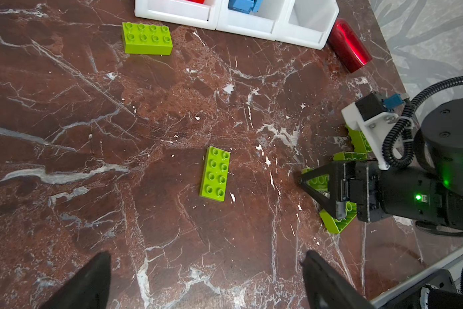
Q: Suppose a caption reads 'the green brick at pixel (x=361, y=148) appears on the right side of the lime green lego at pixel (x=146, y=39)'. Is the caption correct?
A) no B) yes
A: B) yes
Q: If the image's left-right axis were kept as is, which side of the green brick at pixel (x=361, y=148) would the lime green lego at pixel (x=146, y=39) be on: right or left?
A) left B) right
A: A) left
